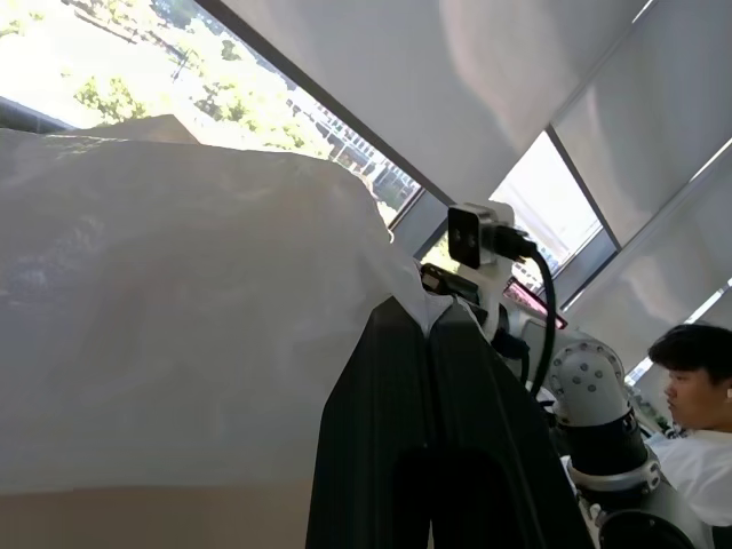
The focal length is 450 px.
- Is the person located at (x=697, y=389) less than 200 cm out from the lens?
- yes
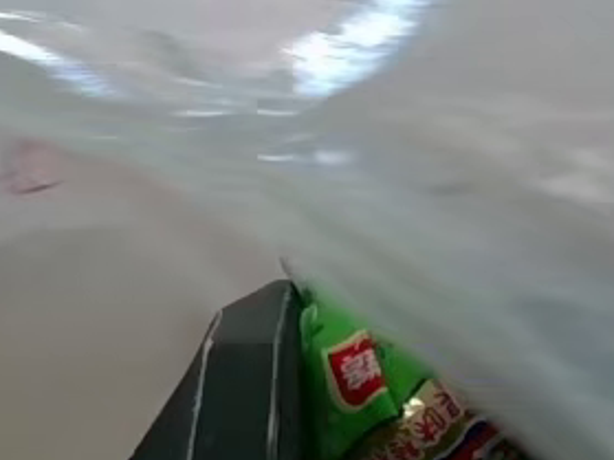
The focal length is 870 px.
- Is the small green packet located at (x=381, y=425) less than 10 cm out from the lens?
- yes
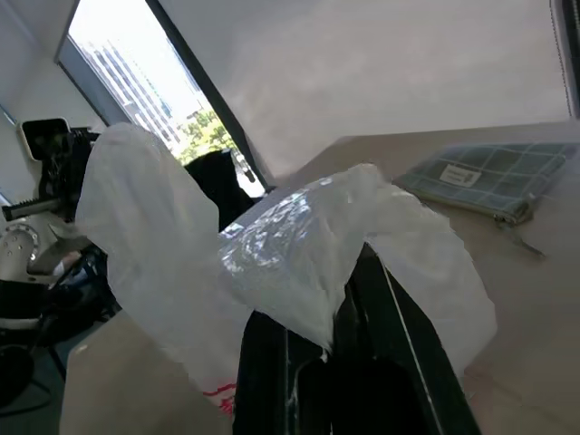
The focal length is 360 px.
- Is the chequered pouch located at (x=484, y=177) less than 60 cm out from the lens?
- yes
